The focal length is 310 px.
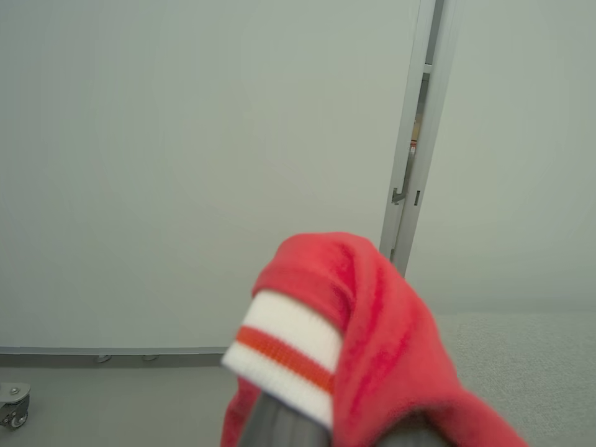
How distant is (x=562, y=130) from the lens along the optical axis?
610 mm

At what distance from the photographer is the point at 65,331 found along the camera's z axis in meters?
0.715

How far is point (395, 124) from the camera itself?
0.603 meters

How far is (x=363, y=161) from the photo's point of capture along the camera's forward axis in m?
0.623

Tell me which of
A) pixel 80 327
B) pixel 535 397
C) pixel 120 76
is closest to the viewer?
pixel 535 397

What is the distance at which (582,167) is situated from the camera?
2.092 feet

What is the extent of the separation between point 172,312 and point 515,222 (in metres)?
0.833

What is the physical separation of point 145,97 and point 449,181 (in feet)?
2.035

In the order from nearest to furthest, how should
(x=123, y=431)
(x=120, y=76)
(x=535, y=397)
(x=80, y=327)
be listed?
1. (x=535, y=397)
2. (x=120, y=76)
3. (x=123, y=431)
4. (x=80, y=327)

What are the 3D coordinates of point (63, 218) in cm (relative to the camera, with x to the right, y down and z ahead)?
(-45.0, -0.9, 63.1)

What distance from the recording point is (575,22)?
0.540 meters

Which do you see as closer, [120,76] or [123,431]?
[120,76]

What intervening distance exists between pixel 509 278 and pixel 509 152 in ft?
1.095

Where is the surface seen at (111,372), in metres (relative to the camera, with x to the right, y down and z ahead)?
(-0.441, 0.356, 0.767)

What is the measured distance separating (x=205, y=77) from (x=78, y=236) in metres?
0.401

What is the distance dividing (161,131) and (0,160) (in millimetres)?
291

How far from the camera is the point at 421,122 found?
613 millimetres

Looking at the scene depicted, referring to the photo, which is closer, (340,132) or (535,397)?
(535,397)

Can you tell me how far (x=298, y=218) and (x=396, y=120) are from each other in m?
0.286

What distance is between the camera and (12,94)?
54.8 cm

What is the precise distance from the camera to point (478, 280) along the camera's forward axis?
726 mm

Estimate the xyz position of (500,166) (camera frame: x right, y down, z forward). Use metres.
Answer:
(0.457, -0.130, 0.632)
